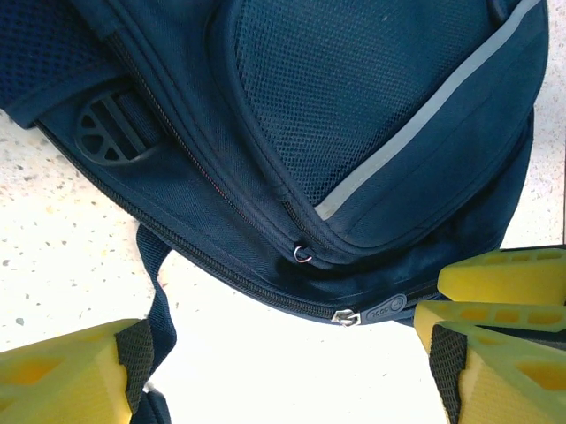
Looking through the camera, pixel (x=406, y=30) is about 18 centimetres away.
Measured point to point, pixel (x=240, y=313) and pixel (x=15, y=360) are 15 centimetres apart.
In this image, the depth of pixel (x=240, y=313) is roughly 22 centimetres.
